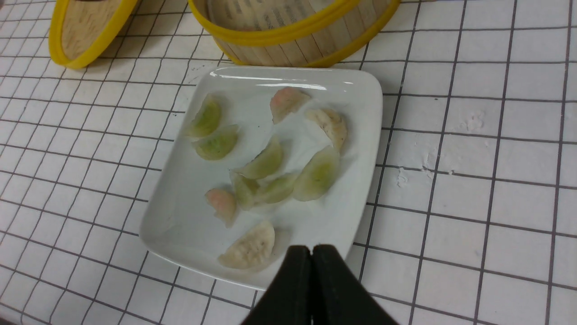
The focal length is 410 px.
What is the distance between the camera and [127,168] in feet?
1.681

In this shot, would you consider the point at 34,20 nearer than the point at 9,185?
No

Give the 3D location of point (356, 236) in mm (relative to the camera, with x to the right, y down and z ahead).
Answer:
(55, 62, 377)

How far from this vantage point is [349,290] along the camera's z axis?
0.291 ft

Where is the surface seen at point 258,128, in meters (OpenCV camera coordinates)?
(-0.043, -0.046, 0.457)

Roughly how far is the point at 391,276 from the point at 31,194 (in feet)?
1.605

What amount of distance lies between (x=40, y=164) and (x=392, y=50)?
494mm

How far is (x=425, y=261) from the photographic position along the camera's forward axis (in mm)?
348

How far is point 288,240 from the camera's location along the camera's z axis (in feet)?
1.287

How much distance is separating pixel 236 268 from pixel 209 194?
0.283 feet

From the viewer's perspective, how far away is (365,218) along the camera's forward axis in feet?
1.249

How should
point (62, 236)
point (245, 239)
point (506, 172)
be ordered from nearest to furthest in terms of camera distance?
point (506, 172) < point (245, 239) < point (62, 236)

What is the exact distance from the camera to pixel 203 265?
1.337 ft

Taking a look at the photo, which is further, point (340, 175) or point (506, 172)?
point (340, 175)

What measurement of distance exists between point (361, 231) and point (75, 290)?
335mm

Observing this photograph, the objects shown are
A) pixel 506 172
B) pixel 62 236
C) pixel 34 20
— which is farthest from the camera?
pixel 34 20

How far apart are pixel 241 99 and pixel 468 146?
0.253m

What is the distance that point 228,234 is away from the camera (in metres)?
0.417

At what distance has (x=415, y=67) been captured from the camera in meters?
0.423

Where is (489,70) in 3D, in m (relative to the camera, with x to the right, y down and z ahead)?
(0.184, -0.095, 0.393)

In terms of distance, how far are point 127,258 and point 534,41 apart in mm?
476

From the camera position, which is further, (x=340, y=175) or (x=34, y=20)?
(x=34, y=20)

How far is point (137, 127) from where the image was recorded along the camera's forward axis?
53.4cm
